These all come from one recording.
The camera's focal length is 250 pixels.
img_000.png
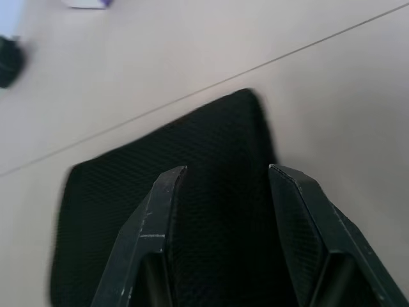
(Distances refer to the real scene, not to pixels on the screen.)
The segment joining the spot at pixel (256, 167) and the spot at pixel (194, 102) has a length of 0.05 meters.
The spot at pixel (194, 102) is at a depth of 0.14 meters.
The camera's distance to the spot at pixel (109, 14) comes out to 0.24 meters.
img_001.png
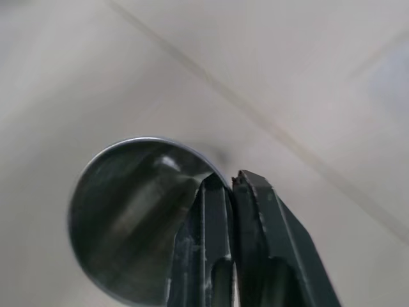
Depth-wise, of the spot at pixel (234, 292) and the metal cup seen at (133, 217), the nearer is the spot at pixel (234, 292).
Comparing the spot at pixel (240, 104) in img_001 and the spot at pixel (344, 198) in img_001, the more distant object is the spot at pixel (240, 104) in img_001.
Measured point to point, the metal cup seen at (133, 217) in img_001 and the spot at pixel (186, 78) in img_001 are 0.11 meters apart.
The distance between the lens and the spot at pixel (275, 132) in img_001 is 0.16 meters.
